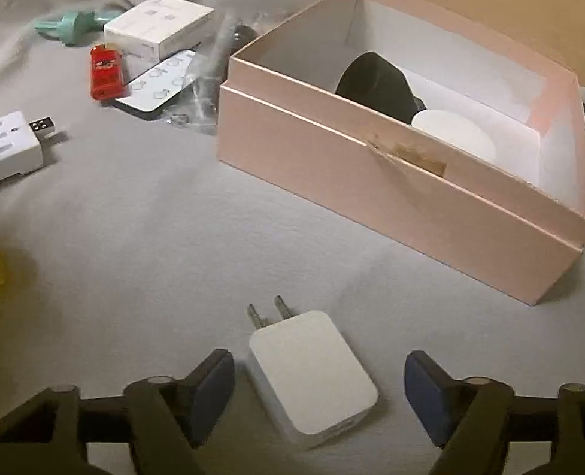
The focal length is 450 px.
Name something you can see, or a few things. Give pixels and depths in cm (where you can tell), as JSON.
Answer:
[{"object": "open pink box", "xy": [406, 184], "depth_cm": 19.7}, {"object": "white plug charger", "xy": [311, 381]}]

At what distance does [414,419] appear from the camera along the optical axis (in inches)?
6.37

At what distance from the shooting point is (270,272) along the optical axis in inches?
7.87

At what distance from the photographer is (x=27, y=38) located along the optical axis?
315 millimetres

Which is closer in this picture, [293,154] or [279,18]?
[293,154]

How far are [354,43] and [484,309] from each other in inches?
9.26

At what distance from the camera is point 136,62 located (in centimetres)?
29.4

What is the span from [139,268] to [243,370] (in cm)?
6.6

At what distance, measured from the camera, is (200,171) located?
0.24 meters

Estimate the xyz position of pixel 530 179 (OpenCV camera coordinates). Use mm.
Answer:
(167, -42, 282)

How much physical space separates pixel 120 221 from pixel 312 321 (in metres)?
0.11

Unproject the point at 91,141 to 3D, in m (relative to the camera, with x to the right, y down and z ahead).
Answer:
(-0.119, -0.057, 0.240)

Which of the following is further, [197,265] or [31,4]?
[31,4]

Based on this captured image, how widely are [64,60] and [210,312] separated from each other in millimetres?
254

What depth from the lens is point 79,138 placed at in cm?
24.0

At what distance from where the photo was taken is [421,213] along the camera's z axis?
0.669 ft

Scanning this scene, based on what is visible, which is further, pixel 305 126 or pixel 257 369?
pixel 305 126

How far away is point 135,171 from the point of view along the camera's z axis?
0.752 ft
